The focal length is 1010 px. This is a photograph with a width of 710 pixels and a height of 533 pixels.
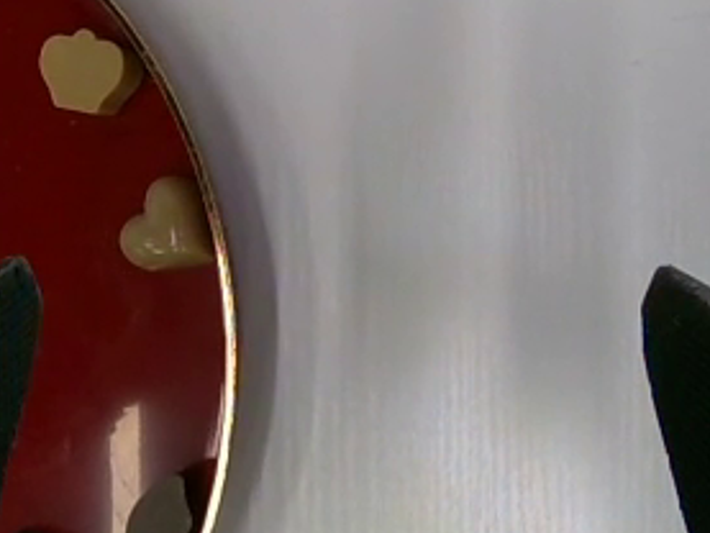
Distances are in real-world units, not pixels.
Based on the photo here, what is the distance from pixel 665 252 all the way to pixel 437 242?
61 mm

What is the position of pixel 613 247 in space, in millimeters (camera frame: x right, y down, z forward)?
(70, -6, 270)

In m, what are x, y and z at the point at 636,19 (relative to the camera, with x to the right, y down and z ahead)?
(0.076, -0.067, 0.266)

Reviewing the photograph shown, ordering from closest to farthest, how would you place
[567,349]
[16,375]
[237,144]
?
[16,375] → [567,349] → [237,144]

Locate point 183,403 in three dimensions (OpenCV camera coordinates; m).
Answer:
(-0.050, 0.039, 0.298)

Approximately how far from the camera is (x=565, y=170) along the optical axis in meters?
0.273

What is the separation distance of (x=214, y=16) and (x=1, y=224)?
9.4 centimetres

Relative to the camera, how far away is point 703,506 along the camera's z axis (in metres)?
0.130

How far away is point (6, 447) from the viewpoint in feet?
0.462

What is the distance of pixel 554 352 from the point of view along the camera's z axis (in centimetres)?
27.5

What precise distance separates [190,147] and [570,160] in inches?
4.09

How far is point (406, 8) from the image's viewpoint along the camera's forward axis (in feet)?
0.927

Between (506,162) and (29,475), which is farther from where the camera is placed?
(29,475)

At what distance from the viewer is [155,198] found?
0.292 m

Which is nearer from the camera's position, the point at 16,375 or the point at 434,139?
the point at 16,375

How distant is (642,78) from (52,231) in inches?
7.10

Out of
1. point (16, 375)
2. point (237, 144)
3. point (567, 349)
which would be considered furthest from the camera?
point (237, 144)

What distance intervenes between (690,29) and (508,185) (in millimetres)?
64

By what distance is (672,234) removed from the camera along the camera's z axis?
0.266 metres

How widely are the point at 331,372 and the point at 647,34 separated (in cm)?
12.9

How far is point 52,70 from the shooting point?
29.1cm

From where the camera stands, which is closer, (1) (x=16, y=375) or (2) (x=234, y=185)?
(1) (x=16, y=375)

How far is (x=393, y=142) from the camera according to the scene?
28.5 centimetres
